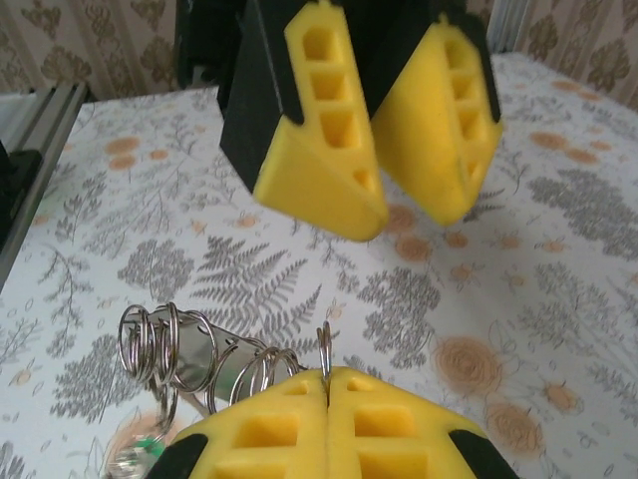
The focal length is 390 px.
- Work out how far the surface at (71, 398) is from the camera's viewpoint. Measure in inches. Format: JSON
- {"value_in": 9.2}
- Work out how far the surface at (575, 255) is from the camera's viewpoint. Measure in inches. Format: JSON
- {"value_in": 12.3}
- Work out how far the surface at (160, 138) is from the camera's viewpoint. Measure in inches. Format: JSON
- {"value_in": 18.5}
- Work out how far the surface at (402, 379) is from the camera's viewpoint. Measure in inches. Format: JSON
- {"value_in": 9.4}
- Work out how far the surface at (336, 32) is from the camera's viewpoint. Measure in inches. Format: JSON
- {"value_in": 4.2}
